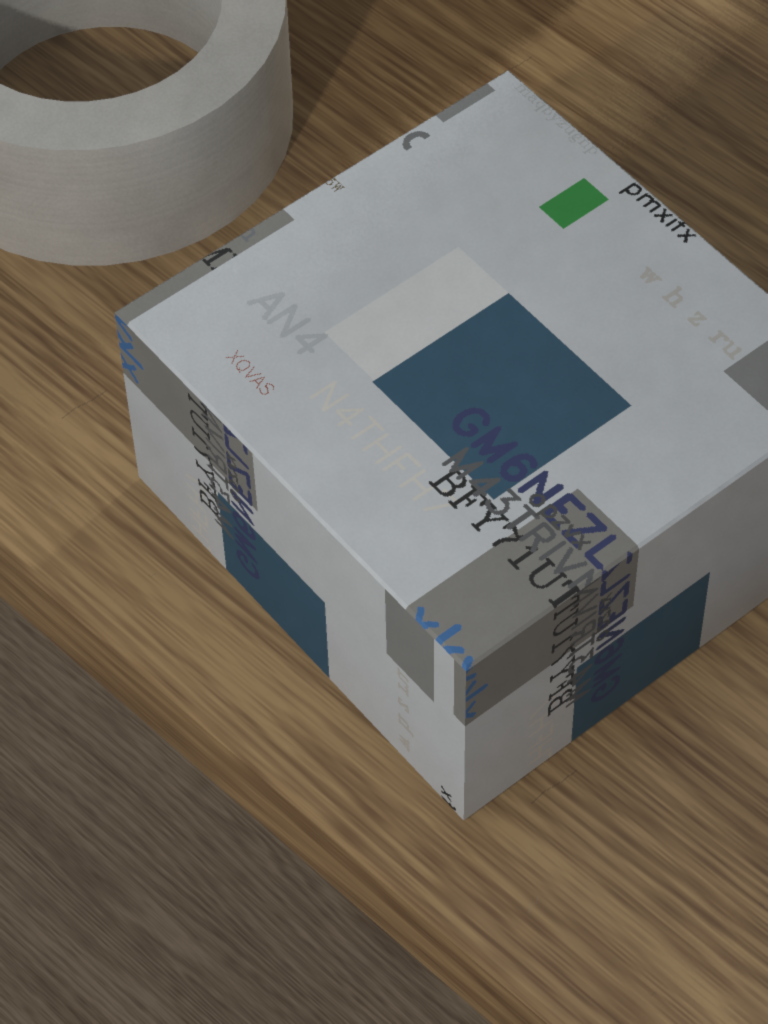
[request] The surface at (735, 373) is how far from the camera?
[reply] approx. 683 mm
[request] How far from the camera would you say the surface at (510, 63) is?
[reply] approx. 841 mm
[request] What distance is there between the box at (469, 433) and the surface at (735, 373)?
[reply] approx. 67 mm
